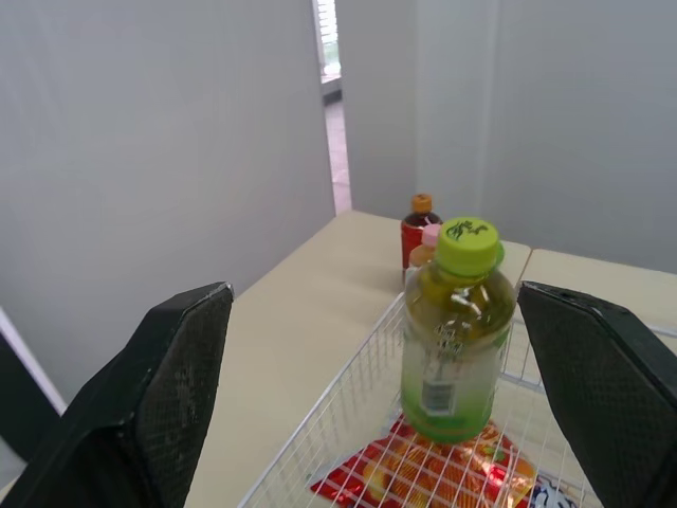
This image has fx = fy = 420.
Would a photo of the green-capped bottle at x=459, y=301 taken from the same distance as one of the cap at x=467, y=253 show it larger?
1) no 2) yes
2
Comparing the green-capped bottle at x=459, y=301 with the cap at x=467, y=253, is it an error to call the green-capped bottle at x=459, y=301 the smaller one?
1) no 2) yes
2
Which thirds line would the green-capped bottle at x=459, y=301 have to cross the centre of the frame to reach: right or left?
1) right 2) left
2
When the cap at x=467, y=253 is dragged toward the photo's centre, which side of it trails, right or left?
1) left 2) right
2
